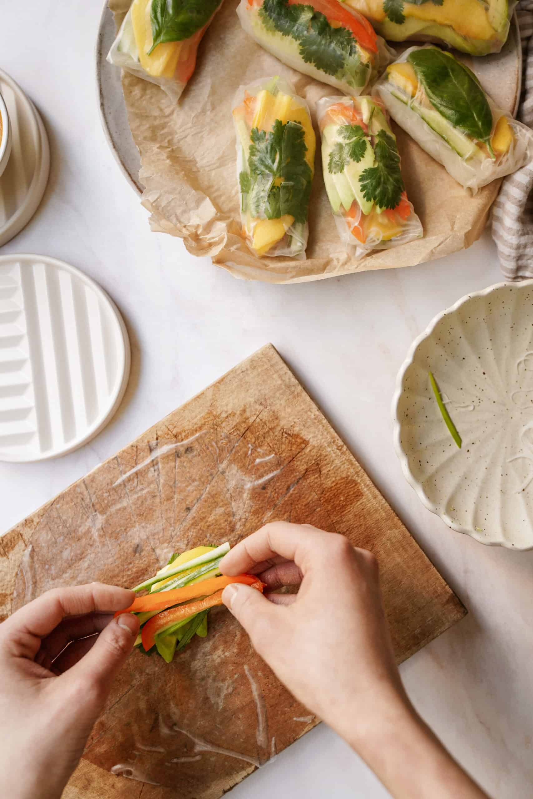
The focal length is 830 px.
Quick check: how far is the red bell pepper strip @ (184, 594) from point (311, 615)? about 9.4 cm
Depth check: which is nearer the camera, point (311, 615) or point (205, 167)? point (311, 615)
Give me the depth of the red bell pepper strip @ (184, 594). about 48.6 cm
